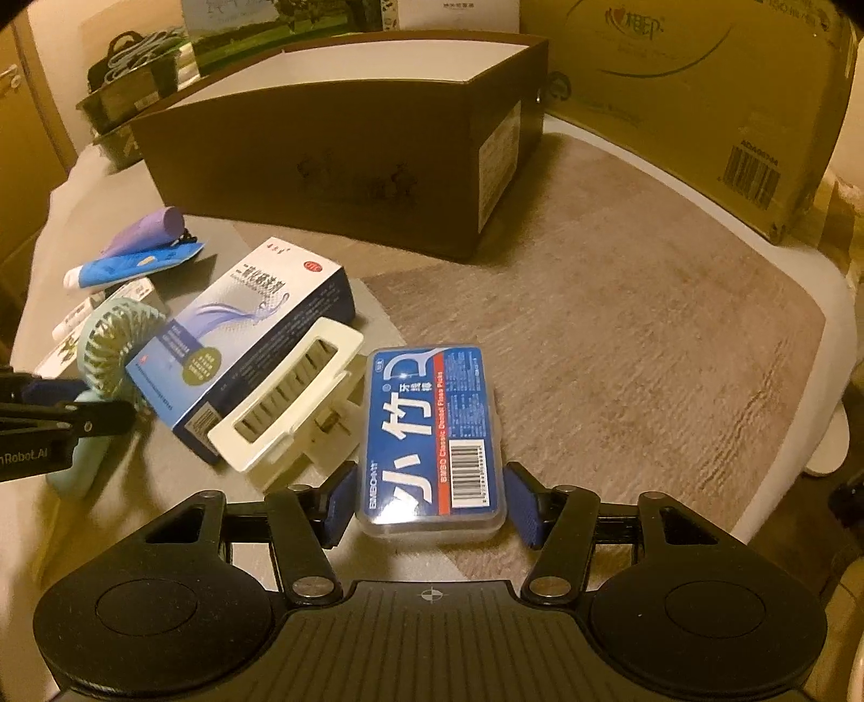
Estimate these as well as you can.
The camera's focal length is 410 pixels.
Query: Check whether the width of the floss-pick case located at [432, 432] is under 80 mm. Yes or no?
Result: yes
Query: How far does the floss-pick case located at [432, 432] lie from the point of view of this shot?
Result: Looks like 137 mm.
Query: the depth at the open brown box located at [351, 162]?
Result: The depth is 220 mm.
